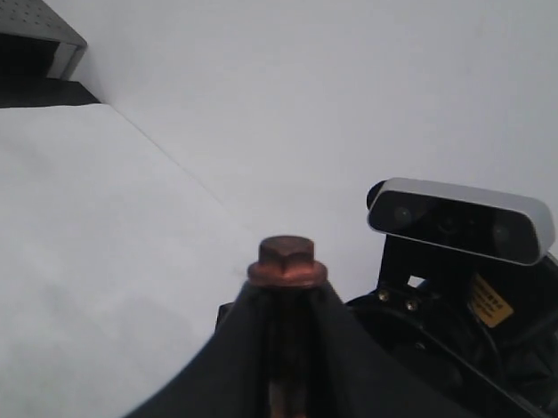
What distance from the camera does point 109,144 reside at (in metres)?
0.657

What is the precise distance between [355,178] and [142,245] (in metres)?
0.303

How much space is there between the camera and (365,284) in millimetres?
672

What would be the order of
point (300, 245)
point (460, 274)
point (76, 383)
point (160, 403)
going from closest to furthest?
point (160, 403), point (300, 245), point (460, 274), point (76, 383)

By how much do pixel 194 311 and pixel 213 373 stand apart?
472mm

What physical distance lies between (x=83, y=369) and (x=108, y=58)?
49.4cm

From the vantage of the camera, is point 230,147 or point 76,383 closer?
point 76,383

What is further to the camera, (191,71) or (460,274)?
(191,71)

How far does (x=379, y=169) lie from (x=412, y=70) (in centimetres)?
13.8

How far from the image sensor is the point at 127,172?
632mm

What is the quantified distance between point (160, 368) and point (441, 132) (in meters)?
0.447

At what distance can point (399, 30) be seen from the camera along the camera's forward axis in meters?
0.557

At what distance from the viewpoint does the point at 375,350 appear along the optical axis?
82 mm

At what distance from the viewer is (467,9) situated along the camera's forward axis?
530 mm

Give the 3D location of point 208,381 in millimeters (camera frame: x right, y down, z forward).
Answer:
(-11, 28, 73)

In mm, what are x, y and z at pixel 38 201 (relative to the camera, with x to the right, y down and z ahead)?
(-269, -9, 498)

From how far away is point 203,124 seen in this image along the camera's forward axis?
2.222ft

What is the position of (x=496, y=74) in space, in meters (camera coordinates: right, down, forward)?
(0.270, -0.168, 0.543)

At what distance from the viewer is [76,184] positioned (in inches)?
21.80

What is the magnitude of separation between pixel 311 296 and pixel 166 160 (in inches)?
25.73

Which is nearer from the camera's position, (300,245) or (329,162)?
(300,245)

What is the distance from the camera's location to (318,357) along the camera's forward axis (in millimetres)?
87

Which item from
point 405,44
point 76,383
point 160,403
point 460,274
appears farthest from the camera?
point 405,44
